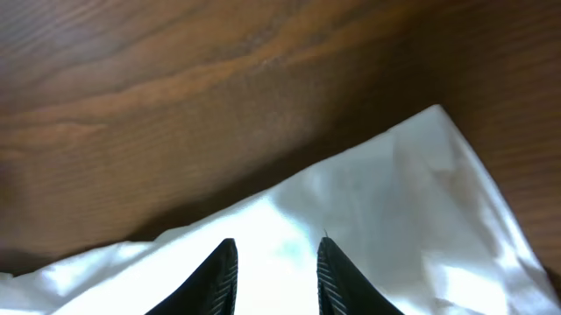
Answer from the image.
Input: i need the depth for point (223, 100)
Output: 171 mm
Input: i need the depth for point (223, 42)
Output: 168 mm
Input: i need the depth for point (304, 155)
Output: 157 mm
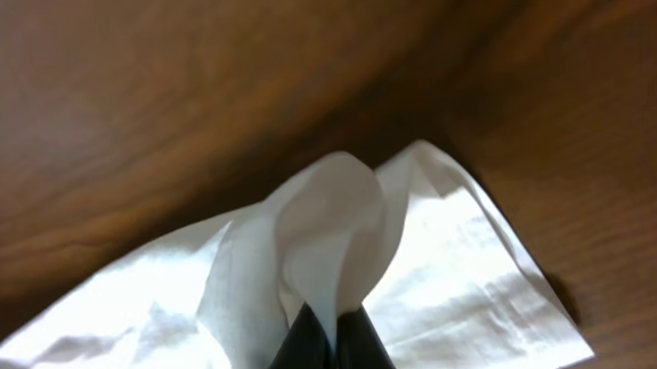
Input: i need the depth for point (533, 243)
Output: 167 mm
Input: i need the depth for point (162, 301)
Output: 233 mm
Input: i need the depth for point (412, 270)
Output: 180 mm
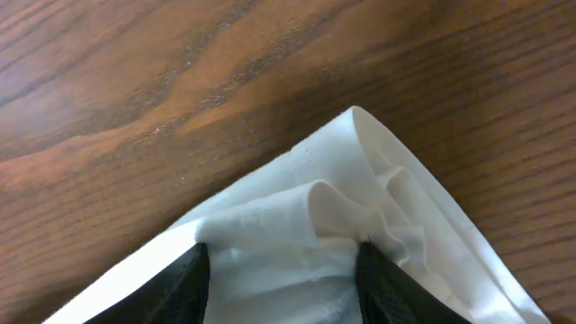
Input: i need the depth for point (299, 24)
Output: 109 mm
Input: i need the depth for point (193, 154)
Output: 119 mm
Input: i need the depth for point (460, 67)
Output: 94 mm
